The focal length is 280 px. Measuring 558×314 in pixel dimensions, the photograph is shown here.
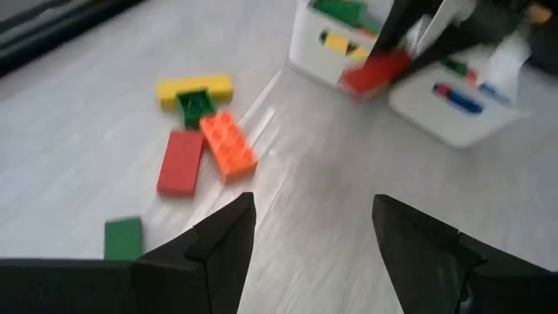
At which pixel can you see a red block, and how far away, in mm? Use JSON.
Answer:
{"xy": [181, 161], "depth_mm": 248}

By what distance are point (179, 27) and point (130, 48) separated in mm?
70

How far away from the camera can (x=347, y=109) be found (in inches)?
13.77

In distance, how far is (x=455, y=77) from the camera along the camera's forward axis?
29.0 cm

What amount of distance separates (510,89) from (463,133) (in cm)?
11.5

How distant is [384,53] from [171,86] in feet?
0.68

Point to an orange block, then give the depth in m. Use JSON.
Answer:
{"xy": [228, 146], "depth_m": 0.260}

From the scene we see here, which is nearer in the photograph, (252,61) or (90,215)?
(90,215)

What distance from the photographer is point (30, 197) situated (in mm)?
221

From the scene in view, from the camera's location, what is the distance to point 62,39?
0.31 meters

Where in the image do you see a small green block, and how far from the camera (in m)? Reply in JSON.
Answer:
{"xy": [193, 103], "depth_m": 0.280}

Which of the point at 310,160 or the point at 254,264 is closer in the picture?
the point at 254,264

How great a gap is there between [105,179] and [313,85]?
0.822ft

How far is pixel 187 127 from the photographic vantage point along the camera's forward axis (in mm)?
277

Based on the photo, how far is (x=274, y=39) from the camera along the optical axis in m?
0.39

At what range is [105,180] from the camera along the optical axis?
24.1 cm

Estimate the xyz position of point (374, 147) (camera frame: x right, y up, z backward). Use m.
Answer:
(0.108, 0.014, -0.326)

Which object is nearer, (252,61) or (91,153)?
(91,153)

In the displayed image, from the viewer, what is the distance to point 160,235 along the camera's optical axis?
22.8 centimetres

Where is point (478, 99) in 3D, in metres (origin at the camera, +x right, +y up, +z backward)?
(0.207, 0.063, -0.293)

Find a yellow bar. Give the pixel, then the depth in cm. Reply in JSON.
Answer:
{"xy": [193, 85], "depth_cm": 29.5}
